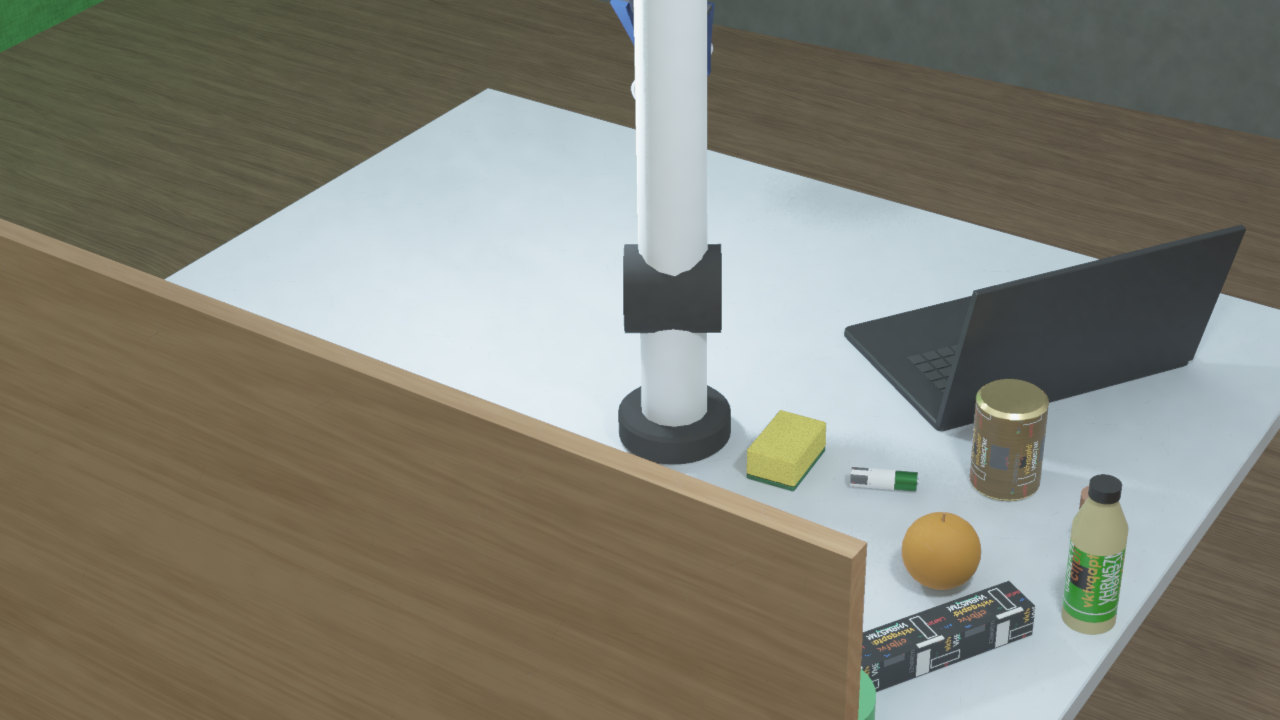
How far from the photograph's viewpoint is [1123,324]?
87.15 inches

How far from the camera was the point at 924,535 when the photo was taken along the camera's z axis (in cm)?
196.1

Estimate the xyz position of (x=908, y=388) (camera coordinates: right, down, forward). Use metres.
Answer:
(0.303, 0.032, 2.278)

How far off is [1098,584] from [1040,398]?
0.250m

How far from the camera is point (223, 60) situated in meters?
5.245

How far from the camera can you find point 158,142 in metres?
4.845

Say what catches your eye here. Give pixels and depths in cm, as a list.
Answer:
- laptop (1054, 328): 216.6 cm
- battery (884, 479): 212.4 cm

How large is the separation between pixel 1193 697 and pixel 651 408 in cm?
135.5

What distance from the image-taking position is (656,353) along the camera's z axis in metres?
2.138

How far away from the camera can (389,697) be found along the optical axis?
1.627m

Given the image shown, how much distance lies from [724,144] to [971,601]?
9.696 feet

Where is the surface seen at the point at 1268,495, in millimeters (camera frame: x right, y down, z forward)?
(1111, 240, 3568)

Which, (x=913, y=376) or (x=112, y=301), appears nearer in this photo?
(x=112, y=301)

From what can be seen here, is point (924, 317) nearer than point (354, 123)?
Yes

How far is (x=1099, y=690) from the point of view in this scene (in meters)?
3.148

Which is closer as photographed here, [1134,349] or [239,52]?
[1134,349]

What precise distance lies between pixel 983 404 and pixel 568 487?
2.626 feet

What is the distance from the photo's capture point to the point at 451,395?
4.681 ft
